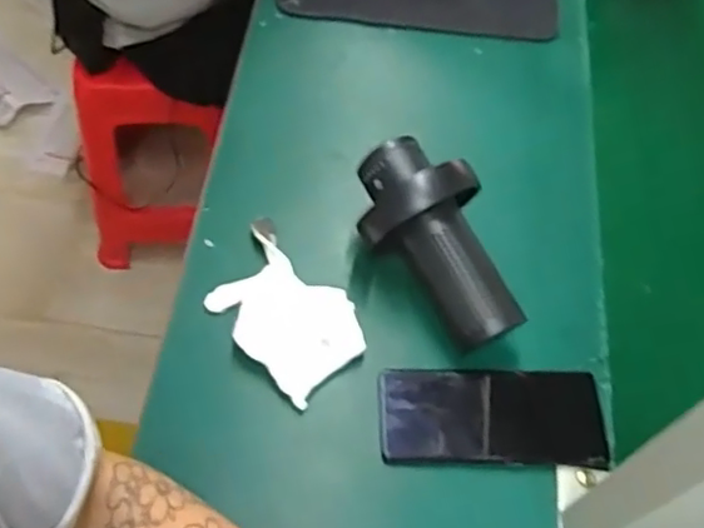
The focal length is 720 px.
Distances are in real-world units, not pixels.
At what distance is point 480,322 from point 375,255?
12.8cm

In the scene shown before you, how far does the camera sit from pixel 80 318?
1356 millimetres

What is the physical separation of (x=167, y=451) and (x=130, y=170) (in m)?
1.130

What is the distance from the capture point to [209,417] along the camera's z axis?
1.708 ft

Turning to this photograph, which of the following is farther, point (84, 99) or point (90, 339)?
point (90, 339)

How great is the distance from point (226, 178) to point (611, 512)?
415mm

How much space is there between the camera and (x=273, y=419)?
0.525m

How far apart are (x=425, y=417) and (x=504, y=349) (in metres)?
0.091

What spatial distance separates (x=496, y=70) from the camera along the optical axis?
0.745 meters

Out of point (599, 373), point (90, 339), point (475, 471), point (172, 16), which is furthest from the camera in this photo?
point (90, 339)

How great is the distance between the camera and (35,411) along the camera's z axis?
14.36 inches

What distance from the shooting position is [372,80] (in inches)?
29.02

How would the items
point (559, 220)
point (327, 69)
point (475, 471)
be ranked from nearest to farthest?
point (475, 471), point (559, 220), point (327, 69)

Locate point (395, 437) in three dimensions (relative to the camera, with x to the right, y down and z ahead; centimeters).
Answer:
(3.1, 12.8, 52.4)

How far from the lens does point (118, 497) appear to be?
0.410 metres

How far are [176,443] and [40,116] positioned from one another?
4.230 feet

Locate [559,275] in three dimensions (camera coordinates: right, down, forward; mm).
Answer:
(173, 11, 625)

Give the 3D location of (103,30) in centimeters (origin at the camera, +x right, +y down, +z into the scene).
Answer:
(-36.6, -34.2, 104.7)

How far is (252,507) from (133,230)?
912 mm

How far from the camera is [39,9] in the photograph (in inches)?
71.32

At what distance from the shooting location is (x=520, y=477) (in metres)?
0.515

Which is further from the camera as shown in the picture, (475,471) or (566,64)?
(566,64)

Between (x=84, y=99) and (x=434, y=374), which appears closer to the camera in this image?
(x=434, y=374)
